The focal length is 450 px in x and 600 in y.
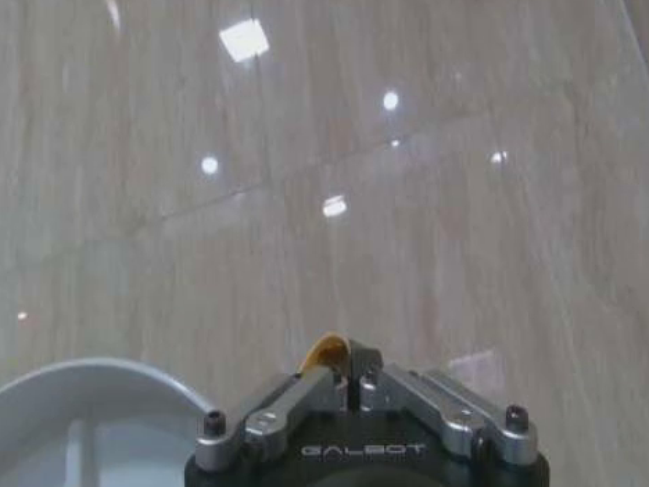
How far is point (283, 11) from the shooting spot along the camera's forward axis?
0.802m

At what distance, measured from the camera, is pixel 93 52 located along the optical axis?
2.881 ft

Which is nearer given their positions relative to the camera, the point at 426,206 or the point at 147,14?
the point at 426,206

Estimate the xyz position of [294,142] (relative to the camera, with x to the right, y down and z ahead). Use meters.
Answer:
(-0.051, -0.128, 0.751)

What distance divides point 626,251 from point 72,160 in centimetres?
93.4

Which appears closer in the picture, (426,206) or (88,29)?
(426,206)

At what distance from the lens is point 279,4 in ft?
2.644

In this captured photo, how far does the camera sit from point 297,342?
68.5cm

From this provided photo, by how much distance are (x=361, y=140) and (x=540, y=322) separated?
338mm

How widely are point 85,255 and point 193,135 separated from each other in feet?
0.819

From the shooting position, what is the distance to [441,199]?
688 mm

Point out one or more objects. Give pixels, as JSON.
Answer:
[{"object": "yellow strap", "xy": [330, 348]}]

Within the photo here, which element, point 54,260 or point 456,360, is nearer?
point 456,360

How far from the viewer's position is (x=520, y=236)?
65.7cm

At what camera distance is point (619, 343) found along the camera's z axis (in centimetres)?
61.0

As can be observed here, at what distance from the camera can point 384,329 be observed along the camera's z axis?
2.175 feet

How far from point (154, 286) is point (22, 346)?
0.262 m

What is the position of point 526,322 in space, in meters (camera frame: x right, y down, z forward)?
(0.288, 0.085, 0.638)
